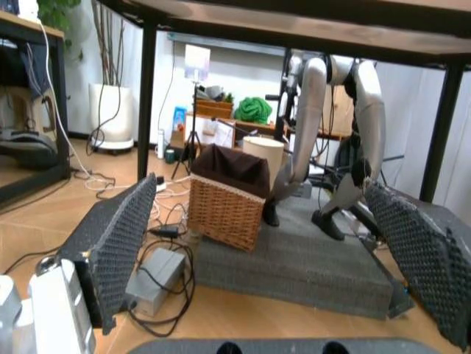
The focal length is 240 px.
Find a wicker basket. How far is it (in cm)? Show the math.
Pixel: (224, 213)
Endpoints: (190, 202), (259, 225)
Size in the image = √((259 − 190)² + (225 − 202)²) = 73 px
True size ≈ 28.7 cm
Depth = focal length × true size ÷ size in the image = 240 × 28.7 ÷ 73 = 94.4 cm
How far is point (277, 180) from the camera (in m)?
1.134
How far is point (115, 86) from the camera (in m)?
2.412
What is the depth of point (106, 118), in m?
2.229
